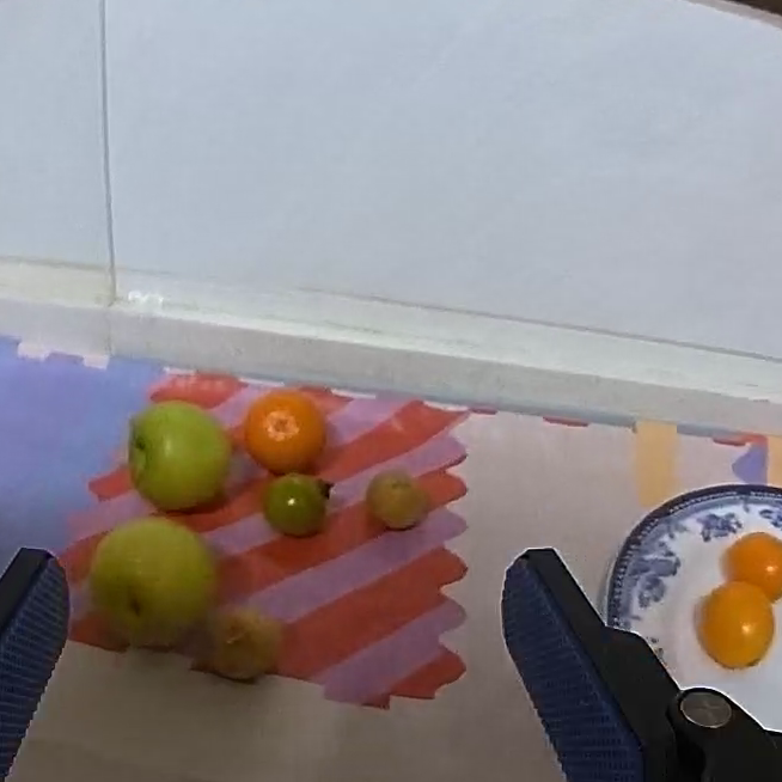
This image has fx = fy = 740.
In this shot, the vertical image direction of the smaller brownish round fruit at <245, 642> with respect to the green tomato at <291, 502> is down.
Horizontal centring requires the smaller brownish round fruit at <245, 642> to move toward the right.
